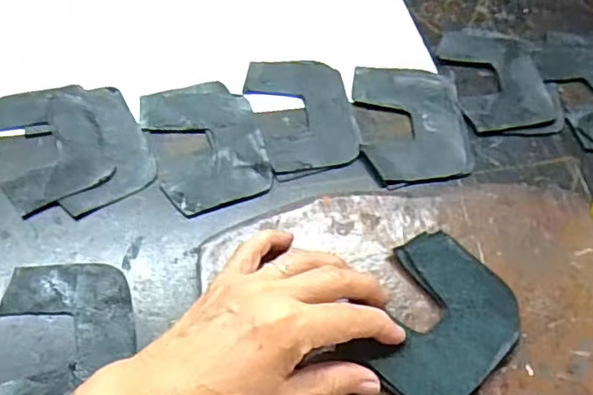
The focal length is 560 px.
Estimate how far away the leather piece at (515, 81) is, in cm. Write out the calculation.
Opposite edges: (472, 29), (514, 129)
Actual size ≈ 9.0 cm
Size in pixels = √((514 - 472)² + (129 - 29)²) = 108 px
Depth = focal length × actual size / size in pixels = 560 × 9.0 / 108 = 46.7 cm
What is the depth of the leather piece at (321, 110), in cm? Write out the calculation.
Opposite edges: (243, 91), (345, 91)
Actual size ≈ 7.9 cm
Size in pixels = 345 - 243 = 102 px
Depth = focal length × actual size / size in pixels = 560 × 7.9 / 102 = 43.4 cm
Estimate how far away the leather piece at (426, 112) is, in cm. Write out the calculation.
Opposite edges: (361, 147), (470, 147)
Actual size ≈ 8.5 cm
Size in pixels = 470 - 361 = 109 px
Depth = focal length × actual size / size in pixels = 560 × 8.5 / 109 = 43.7 cm
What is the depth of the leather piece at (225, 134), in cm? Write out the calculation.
Opposite edges: (188, 86), (225, 204)
Actual size ≈ 9.1 cm
Size in pixels = √((225 - 188)² + (204 - 86)²) = 124 px
Depth = focal length × actual size / size in pixels = 560 × 9.1 / 124 = 41.1 cm
